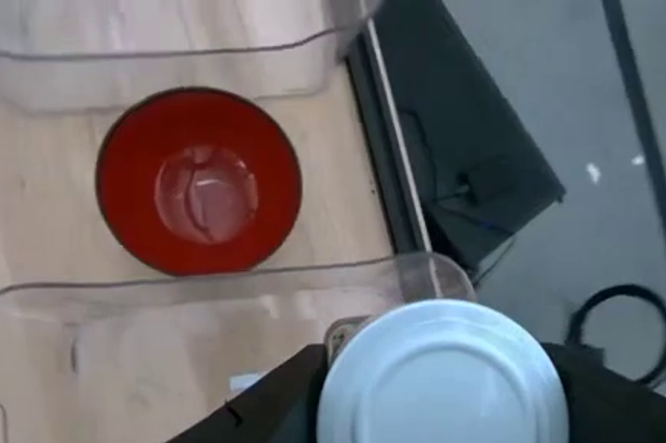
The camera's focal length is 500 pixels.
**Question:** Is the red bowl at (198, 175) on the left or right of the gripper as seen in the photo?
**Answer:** left

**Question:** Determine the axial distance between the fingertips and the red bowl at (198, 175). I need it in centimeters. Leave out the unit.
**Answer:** 22

